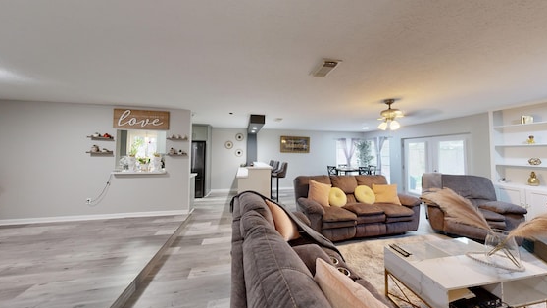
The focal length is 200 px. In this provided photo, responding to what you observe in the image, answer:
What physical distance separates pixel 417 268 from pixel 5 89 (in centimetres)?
568

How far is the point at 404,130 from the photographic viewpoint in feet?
20.8

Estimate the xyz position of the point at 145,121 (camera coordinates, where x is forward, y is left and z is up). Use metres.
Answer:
(4.14, 2.62, 0.69)

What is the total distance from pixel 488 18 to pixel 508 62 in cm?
111

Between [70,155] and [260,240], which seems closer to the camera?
[260,240]

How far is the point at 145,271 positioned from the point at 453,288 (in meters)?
2.79

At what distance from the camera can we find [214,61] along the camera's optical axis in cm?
202

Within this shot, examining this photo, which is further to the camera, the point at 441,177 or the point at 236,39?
the point at 441,177

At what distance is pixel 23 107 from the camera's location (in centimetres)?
371

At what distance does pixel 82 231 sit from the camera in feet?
11.0

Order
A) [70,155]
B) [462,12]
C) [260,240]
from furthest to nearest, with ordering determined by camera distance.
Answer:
[70,155], [462,12], [260,240]

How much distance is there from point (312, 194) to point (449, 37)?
257 centimetres

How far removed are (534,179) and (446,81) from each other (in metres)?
3.08

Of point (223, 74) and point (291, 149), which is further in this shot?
point (291, 149)

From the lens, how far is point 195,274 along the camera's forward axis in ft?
7.56

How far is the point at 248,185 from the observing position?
3.94m

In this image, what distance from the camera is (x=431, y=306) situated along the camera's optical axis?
4.65ft

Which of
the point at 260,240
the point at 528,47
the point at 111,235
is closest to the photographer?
the point at 260,240

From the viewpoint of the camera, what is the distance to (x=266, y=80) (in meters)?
2.56

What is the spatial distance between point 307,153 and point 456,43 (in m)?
6.23

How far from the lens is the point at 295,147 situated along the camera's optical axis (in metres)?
7.68

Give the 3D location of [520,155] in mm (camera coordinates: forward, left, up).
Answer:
(3892, -4808, -14)

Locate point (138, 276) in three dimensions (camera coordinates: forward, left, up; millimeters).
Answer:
(2173, 1396, -1256)
